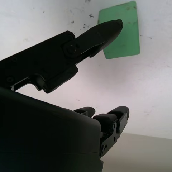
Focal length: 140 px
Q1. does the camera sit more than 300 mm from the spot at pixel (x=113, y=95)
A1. yes

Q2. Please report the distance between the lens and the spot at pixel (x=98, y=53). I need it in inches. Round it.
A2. 10 in

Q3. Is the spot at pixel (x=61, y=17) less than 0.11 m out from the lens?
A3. no

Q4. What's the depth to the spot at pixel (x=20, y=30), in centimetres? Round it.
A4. 25 cm

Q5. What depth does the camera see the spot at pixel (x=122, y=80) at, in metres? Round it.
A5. 0.32 m

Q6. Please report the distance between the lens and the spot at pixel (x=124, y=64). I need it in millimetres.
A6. 275 mm

